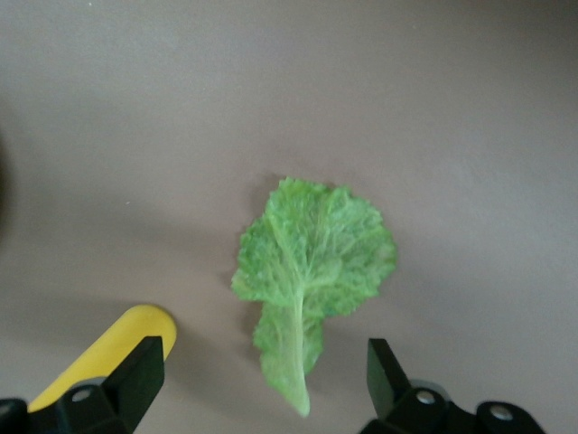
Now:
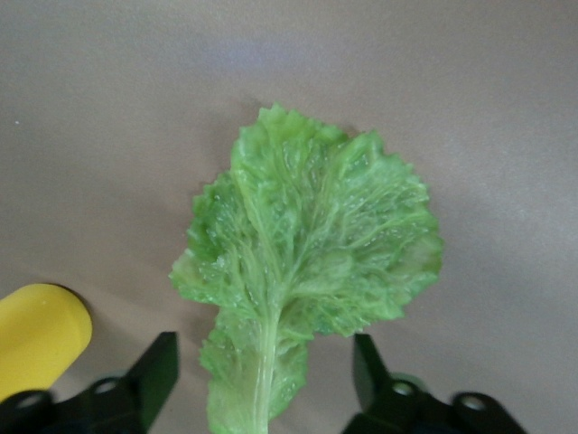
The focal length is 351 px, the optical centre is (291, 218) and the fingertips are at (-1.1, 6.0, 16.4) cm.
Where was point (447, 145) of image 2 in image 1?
[388, 187]
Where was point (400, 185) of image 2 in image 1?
[364, 214]
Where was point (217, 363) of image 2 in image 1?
[266, 339]
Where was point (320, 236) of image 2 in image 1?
[321, 249]
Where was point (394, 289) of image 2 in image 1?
[370, 277]
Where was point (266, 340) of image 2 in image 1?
[296, 320]
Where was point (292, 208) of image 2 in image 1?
[302, 235]
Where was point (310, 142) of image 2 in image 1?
[308, 194]
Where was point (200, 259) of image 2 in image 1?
[247, 274]
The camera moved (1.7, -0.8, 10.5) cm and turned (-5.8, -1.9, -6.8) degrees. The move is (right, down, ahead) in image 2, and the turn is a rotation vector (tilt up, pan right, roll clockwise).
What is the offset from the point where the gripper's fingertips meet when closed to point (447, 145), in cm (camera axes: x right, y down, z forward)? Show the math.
Match in image 1: (388, 187)
Lens distortion: small
Without the rotation = (388, 187) rotated by (5.8, 1.9, 6.8) degrees = (407, 163)
Parallax in x = 407 - 447 = -40 px
Pixels from centre = 407 - 291 = 116 px
Depth = (focal length * move right - pixels from centre * move ahead) / parallax = (351 * 1.7 - 116 * 10.5) / (-40) = (596.7 - 1218) / (-40) = -621.3 / (-40) = 15.5 cm
Right of the camera = (x - centre x) * depth / focal length = (447 - 291) * 15.5 / 351 = 6.9 cm
Down from the camera = (y - centre y) * depth / focal length = (145 - 218) * 15.5 / 351 = -3.2 cm
From the fingertips = (right, down, depth) - fingertips = (6.9, -3.2, 15.5) - (-1.1, 6.0, 16.4) = (8.0, -9.2, -0.9) cm
Between the fingers? no
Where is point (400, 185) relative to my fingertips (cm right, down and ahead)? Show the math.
Match in image 1: (364, 214)
Lens distortion: small
Without the rotation = (364, 214) rotated by (5.8, 1.9, 6.8) degrees = (379, 188)
Parallax in x = 379 - 400 = -21 px
Pixels from centre = 379 - 291 = 88 px
Depth = (focal length * move right - pixels from centre * move ahead) / parallax = (351 * 1.7 - 88 * 10.5) / (-21) = (596.7 - 924) / (-21) = -327.3 / (-21) = 15.6 cm
Right of the camera = (x - centre x) * depth / focal length = (400 - 291) * 15.6 / 351 = 4.8 cm
Down from the camera = (y - centre y) * depth / focal length = (185 - 218) * 15.6 / 351 = -1.5 cm
From the fingertips = (right, down, depth) - fingertips = (4.8, -1.5, 15.6) - (-1.1, 6.0, 16.4) = (5.9, -7.5, -0.8) cm
Between the fingers? no
